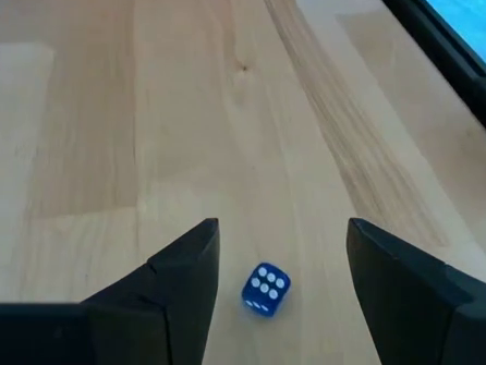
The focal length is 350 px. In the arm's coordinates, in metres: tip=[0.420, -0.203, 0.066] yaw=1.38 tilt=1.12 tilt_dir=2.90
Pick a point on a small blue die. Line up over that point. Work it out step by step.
Small blue die: at (266, 290)
Spot straight below the gripper: (267, 273)
Offset right in the picture ≈ 0.000 m
Offset up in the picture ≈ -0.006 m
Picture right, in the arm's axes = (cos(yaw), sin(yaw)) = (cos(1.38), sin(1.38)) = (0.190, 0.982)
Picture up, in the arm's axes = (-sin(yaw), cos(yaw)) = (-0.982, 0.190)
Move = offset right · picture right + offset up · picture up = 0.000 · (0.190, 0.982) + (-0.006) · (-0.982, 0.190) = (0.006, -0.001) m
Target = tip + move = (0.420, -0.203) + (0.006, -0.001) = (0.426, -0.204) m
Distance to move = √(0.006² + (-0.001)²) = 0.006 m
Lined up to begin with (within 0.02 m)? 0.006 < 0.02, so yes
